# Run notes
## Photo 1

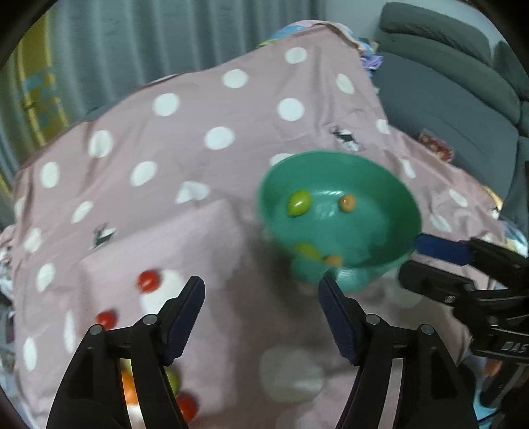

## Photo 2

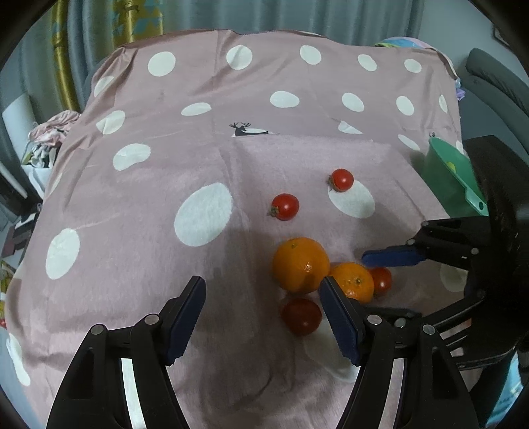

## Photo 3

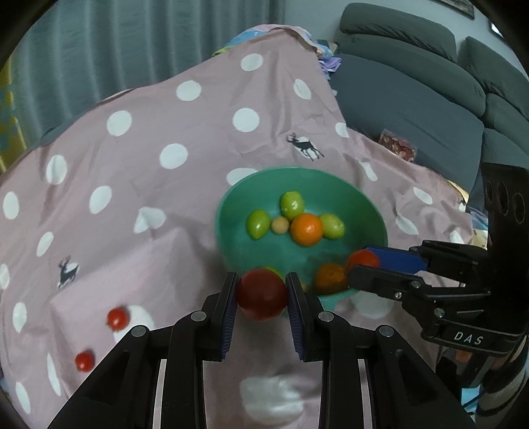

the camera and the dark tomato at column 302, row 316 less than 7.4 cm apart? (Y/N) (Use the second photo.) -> N
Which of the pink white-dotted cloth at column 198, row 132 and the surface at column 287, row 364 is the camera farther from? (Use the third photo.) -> The pink white-dotted cloth at column 198, row 132
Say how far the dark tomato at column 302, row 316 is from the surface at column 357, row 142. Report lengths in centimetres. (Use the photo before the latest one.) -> 27.7 cm
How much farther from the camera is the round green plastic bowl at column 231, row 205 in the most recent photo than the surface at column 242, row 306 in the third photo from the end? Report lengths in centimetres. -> 5.5 cm
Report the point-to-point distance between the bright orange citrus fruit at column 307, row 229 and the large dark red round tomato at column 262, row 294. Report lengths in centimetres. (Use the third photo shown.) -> 17.8 cm
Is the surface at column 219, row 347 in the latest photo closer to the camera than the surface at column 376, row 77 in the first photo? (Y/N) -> Y
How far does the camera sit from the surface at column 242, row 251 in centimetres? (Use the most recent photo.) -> 27.7 cm
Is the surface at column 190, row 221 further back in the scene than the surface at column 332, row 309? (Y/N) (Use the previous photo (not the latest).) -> Y
